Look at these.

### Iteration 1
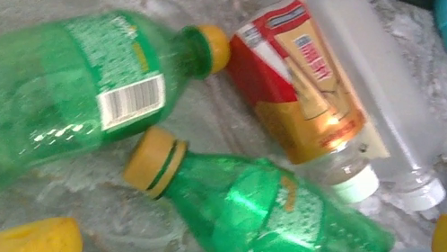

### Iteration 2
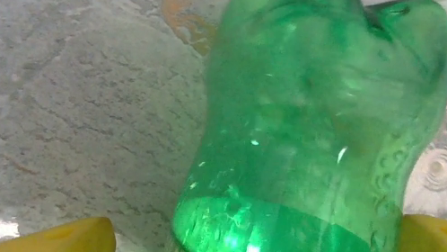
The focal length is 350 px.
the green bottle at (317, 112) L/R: right
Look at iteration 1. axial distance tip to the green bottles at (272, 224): 53 mm
